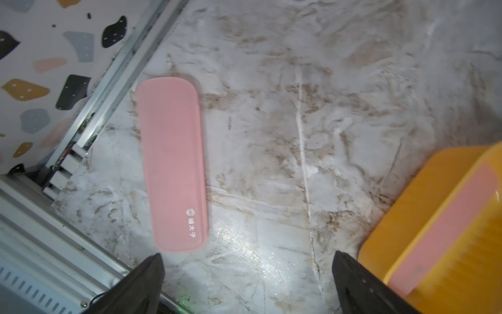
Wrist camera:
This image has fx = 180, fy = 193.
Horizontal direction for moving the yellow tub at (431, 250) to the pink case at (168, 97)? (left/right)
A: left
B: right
A: left
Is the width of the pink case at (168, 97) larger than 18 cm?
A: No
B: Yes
A: No
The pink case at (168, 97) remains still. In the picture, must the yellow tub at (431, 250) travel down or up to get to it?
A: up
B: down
A: up
